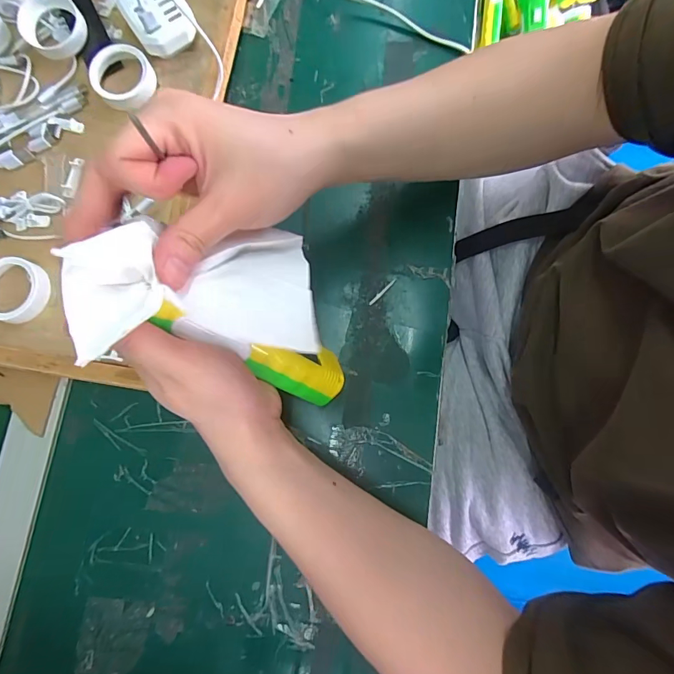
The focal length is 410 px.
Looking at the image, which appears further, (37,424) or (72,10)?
(72,10)

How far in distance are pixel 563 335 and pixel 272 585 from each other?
11.75 inches

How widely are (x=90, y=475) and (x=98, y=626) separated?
10.6 centimetres

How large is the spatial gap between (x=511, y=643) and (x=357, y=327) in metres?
0.225

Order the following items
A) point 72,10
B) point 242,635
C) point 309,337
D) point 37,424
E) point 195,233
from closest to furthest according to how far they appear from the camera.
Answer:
point 195,233, point 309,337, point 242,635, point 37,424, point 72,10

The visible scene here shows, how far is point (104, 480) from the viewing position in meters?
0.316

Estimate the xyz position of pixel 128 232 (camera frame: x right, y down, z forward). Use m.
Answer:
(-0.098, -0.049, 0.193)

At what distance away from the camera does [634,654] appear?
0.664 feet

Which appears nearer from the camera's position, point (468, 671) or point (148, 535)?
point (468, 671)

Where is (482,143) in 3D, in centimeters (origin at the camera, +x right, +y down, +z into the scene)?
(9.8, -13.0, 27.6)

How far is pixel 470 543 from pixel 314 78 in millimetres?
467

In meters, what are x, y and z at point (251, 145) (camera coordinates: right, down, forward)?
(-0.042, -0.093, 0.200)

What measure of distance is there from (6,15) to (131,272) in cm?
40.0

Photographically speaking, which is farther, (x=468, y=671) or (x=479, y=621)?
(x=479, y=621)

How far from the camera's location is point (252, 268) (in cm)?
23.3

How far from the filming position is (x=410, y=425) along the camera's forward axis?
31.7 cm

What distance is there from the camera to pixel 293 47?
384 millimetres

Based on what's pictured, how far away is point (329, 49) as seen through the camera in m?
0.383

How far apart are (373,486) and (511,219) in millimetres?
305

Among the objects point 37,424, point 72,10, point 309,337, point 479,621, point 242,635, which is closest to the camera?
point 309,337

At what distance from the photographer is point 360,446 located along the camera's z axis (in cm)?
31.7

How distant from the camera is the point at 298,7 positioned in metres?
0.395

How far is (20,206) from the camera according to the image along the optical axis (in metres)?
0.351
